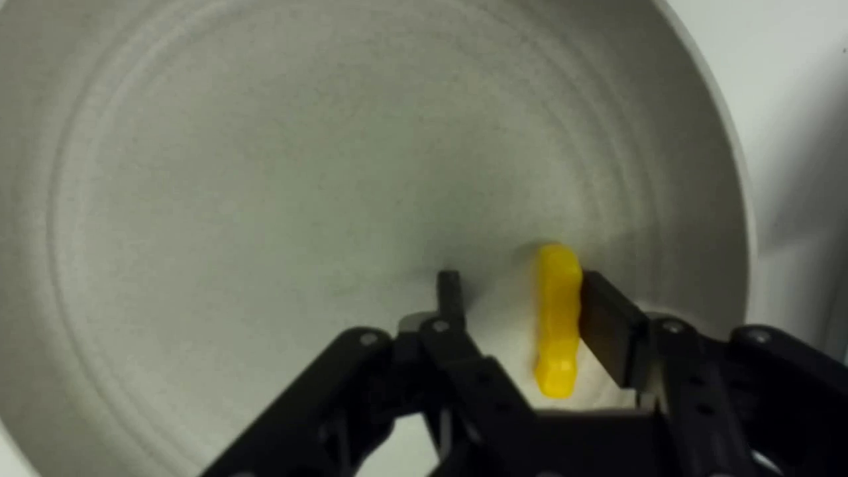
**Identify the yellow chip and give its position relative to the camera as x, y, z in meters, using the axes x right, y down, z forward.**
(0.045, 0.027, 0.164)

